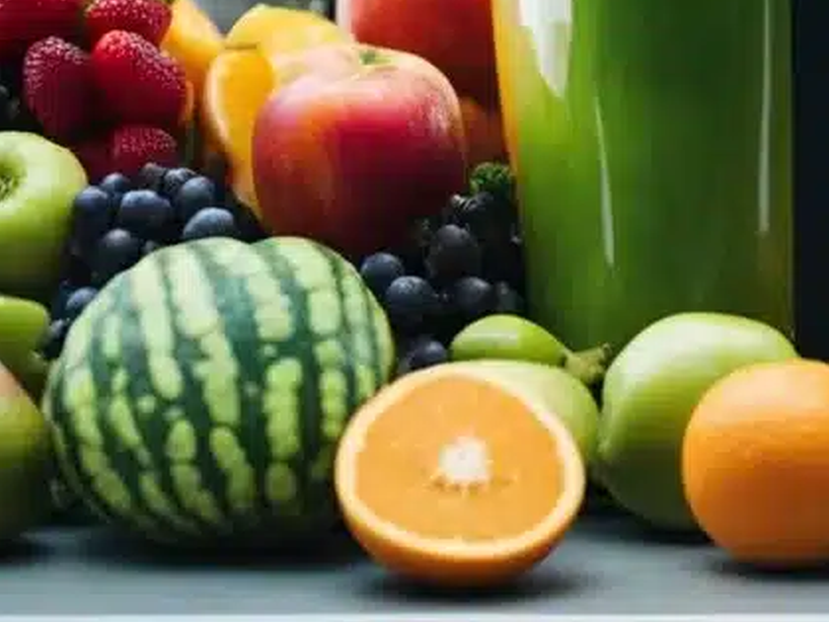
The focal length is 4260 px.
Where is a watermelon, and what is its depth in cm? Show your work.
Location: (218, 391)
Opposite edges: (75, 498), (364, 281)
Size in the image = √((364 − 75)² + (498 − 281)²) = 361 px
Real size ≈ 11.2 cm
Distance from the camera = focal length × real size ÷ size in the image = 4260 × 11.2 ÷ 361 = 132.2 cm
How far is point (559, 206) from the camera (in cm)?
149.8
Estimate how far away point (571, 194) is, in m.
1.491
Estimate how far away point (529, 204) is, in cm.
151.2
